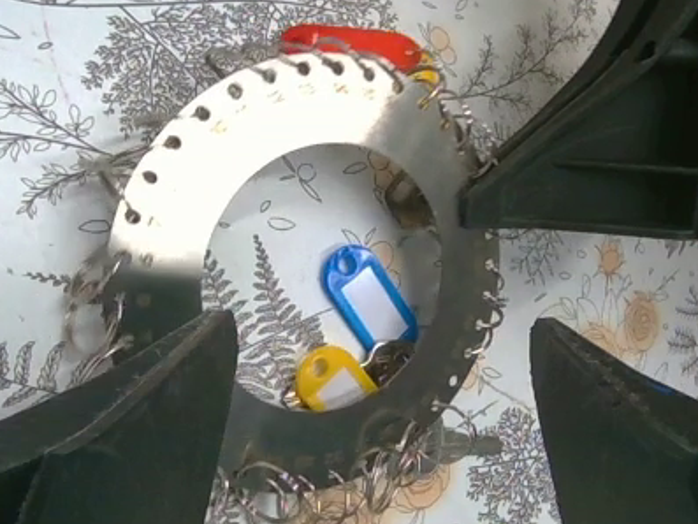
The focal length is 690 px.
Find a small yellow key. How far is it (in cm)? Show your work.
Position in the image: (333, 380)
Endpoints: (300, 400), (356, 363)
Span in the image = sqrt((356 - 300)**2 + (400 - 363)**2) = 67 px
Actual span ~ 2.3 cm
Distance = focal length * actual span / span in the image = 690 * 2.3 / 67 = 23.7 cm
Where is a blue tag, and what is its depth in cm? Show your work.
Position in the image: (359, 285)
Endpoints: (336, 251), (395, 340)
Span in the image = sqrt((395 - 336)**2 + (340 - 251)**2) = 107 px
Actual span ~ 3.9 cm
Distance = focal length * actual span / span in the image = 690 * 3.9 / 107 = 25.1 cm
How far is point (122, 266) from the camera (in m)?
0.191
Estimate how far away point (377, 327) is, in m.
0.250
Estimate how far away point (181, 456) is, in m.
0.113
